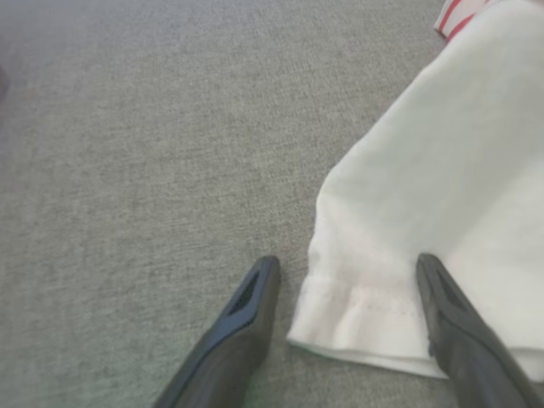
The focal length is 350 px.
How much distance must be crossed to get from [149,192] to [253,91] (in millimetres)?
57

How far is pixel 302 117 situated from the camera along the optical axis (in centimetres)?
13.4

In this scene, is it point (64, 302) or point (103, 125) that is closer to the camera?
point (64, 302)

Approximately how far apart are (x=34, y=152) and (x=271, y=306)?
0.355ft

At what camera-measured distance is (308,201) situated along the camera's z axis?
0.369ft

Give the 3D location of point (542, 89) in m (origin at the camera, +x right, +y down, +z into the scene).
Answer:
(0.071, -0.032, 0.084)

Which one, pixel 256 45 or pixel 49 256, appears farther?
pixel 256 45

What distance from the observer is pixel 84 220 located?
0.12 metres

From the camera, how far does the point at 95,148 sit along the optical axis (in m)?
0.14

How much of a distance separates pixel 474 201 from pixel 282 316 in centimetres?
6.4

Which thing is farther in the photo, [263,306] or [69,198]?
[69,198]

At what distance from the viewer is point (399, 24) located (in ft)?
0.54

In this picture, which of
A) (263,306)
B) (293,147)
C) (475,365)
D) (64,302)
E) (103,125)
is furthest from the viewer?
(103,125)

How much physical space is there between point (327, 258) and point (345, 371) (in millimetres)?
30

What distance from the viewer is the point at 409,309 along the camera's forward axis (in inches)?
3.50

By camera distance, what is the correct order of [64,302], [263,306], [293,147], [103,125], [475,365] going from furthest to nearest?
[103,125] → [293,147] → [64,302] → [263,306] → [475,365]

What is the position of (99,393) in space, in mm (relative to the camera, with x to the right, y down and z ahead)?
(-42, 47, 91)

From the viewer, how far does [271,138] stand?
13.1cm

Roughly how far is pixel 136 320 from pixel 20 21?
0.19 m

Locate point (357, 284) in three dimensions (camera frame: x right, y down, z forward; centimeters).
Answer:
(2.3, 2.2, 9.3)

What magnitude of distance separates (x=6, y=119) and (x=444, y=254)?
0.17 metres

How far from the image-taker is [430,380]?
78 mm

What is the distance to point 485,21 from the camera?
86 millimetres
